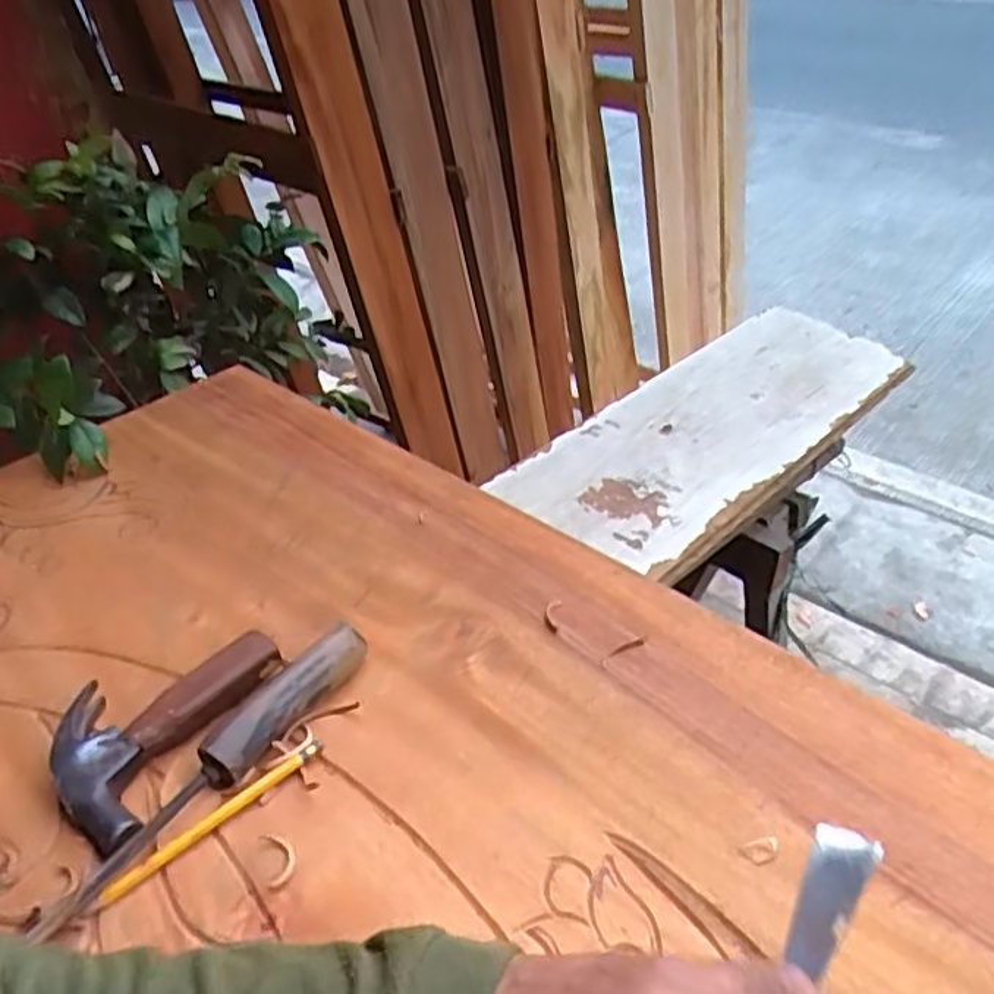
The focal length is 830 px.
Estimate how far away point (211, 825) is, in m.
0.469
